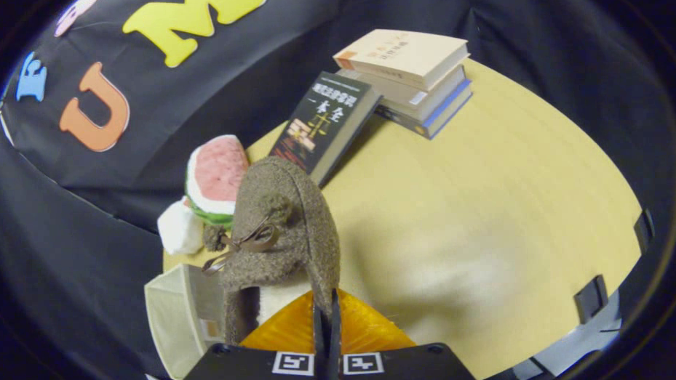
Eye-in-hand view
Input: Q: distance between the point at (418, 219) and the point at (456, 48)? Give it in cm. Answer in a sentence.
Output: It comes to 35.4cm.
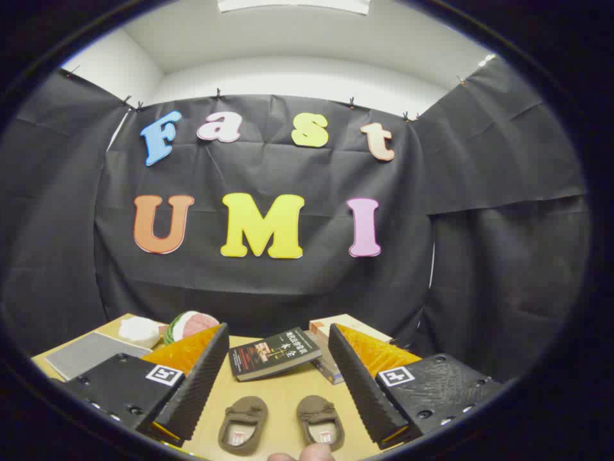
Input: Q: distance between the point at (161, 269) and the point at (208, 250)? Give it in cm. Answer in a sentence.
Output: It comes to 25.8cm.
